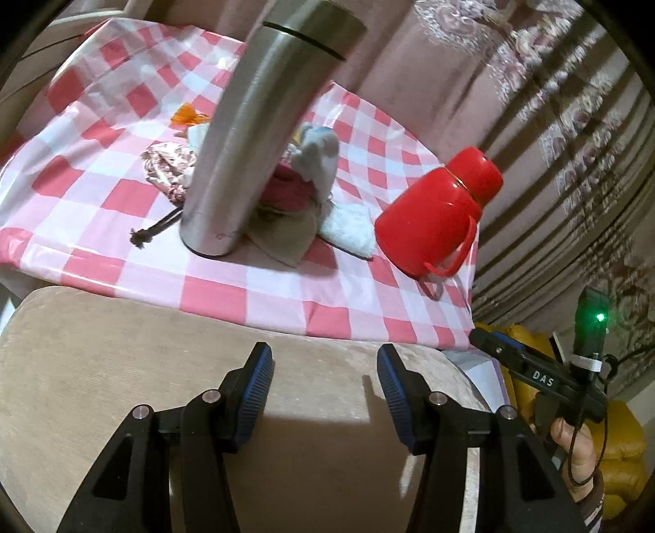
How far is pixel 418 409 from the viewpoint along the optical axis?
72mm

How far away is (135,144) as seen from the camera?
0.235 metres

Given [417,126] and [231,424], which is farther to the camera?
[417,126]

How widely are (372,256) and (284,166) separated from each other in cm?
18.2

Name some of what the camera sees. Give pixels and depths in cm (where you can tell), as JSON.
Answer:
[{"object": "floral cloth", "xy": [168, 168], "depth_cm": 21.6}, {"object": "tan cloth", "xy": [283, 238], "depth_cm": 26.7}, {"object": "beige cushion", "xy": [122, 369]}, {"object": "orange scrap", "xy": [188, 115], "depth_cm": 27.9}, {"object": "steel flask", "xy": [262, 122], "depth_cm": 13.0}]

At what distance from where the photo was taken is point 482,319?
1.443 m

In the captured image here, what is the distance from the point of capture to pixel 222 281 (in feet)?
0.684

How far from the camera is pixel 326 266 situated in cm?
30.0

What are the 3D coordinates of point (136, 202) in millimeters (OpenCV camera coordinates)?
(-192, -82, 196)

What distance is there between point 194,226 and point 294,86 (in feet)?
0.447

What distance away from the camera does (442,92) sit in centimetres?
50.1

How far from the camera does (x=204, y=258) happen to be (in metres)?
0.211

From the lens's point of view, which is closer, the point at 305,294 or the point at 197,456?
the point at 197,456

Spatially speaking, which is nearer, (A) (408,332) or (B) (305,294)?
(B) (305,294)

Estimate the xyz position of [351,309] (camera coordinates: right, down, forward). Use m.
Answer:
(0.032, 0.030, 0.280)

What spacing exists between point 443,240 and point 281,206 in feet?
0.804

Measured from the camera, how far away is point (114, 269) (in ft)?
0.497

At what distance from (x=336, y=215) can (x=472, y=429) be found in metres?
0.326
